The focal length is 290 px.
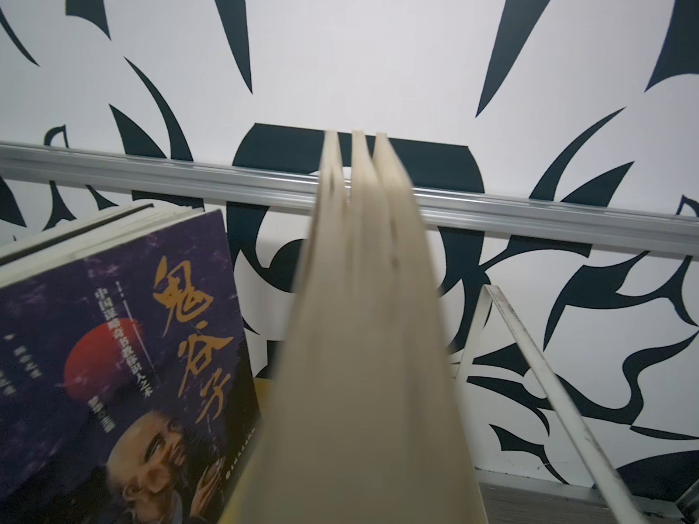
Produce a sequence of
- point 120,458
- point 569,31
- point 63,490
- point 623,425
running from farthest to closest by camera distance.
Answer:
point 623,425 > point 569,31 > point 120,458 > point 63,490

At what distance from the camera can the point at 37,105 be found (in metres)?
0.340

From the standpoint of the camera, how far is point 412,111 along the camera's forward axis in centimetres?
29.8

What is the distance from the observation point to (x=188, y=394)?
198mm

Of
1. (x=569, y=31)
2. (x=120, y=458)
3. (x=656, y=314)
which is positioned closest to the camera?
(x=120, y=458)

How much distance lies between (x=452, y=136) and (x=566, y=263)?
202 mm

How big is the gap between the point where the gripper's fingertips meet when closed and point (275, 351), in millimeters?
392

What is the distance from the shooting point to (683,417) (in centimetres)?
41.5

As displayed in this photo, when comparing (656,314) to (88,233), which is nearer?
(88,233)

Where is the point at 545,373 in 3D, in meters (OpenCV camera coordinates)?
(0.119, 0.063, 0.174)

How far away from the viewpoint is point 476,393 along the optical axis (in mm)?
449

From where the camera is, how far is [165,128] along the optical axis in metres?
0.335

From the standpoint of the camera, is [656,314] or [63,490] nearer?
[63,490]

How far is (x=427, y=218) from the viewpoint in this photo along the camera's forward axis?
1.027ft

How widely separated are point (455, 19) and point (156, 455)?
0.386 m

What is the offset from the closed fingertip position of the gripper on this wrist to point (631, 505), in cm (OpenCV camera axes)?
(11.4, 4.1, 2.2)

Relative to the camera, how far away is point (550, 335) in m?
0.392

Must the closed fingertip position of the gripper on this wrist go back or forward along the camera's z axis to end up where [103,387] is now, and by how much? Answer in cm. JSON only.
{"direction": "forward", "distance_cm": 5.6}

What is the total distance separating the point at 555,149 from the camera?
0.969 feet

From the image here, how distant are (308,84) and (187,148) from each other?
156 mm

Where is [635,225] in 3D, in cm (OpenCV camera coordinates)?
(28.5, -3.4, 28.7)

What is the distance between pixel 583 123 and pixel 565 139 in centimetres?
1.8

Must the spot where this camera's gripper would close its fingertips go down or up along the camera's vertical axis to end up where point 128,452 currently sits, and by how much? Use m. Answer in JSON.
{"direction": "down", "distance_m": 0.047}

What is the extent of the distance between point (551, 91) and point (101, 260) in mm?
369

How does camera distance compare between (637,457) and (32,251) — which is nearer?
(32,251)

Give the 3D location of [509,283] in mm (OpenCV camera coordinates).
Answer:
(203, 26, 367)
